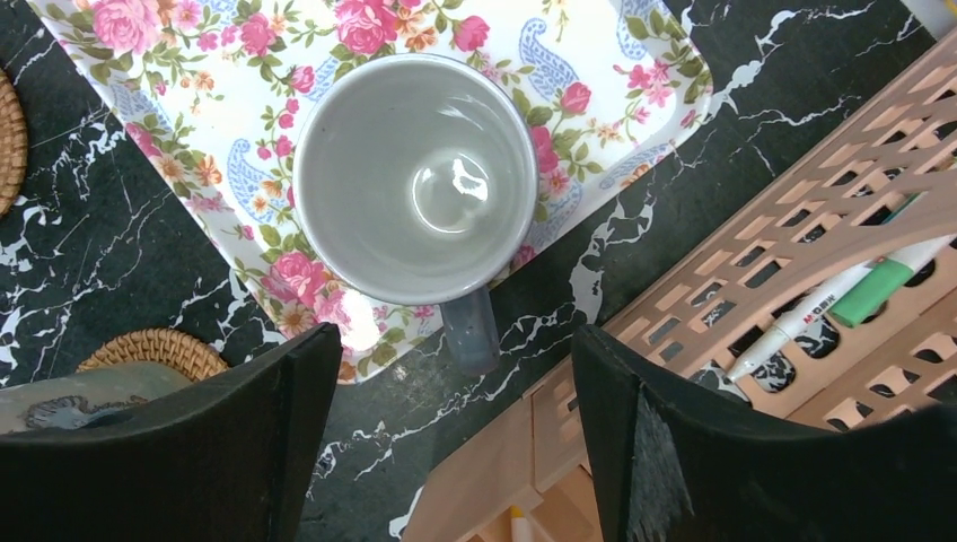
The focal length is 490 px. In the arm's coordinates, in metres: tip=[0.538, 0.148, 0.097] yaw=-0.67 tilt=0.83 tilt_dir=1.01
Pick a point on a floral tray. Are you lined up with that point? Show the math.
Floral tray: at (615, 51)
Spot straight below the gripper: (462, 324)
Error right in the image ≈ 0.060 m
Error up in the image ≈ 0.110 m
Image right, in the arm's axes = (cos(yaw), sin(yaw)) = (cos(-0.67), sin(-0.67)) = (0.784, -0.621)
Image up, in the arm's axes = (-sin(yaw), cos(yaw)) = (0.621, 0.784)
Move = error right × image right + error up × image up = 0.060 × (0.784, -0.621) + 0.110 × (0.621, 0.784) = (0.115, 0.049) m
Target = tip + move = (0.538, 0.148) + (0.115, 0.049) = (0.653, 0.197) m
Length of the move = √(0.115² + 0.049²) = 0.125 m
Lined up (within 0.02 m)? 0.125 ≥ 0.02, so no
